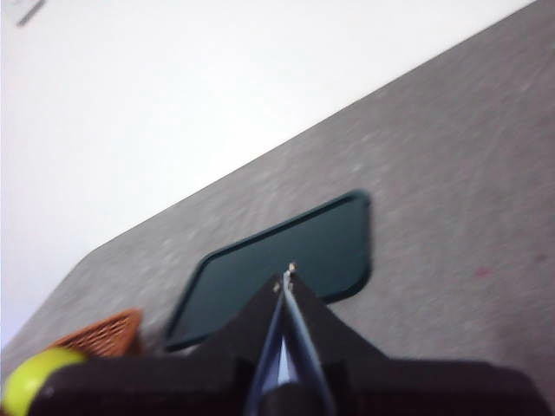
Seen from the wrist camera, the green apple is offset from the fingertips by 27 centimetres left.
